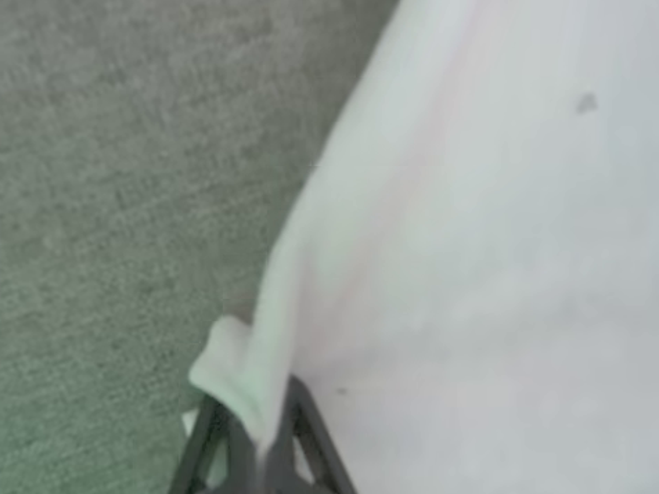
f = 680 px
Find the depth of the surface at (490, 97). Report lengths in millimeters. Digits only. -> 101
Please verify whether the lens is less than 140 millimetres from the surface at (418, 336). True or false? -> True
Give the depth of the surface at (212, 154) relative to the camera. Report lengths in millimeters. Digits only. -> 98
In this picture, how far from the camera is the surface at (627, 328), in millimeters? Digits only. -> 107
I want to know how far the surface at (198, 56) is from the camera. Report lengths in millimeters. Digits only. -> 97
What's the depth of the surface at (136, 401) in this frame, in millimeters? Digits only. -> 97
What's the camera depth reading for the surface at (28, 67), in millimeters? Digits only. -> 93
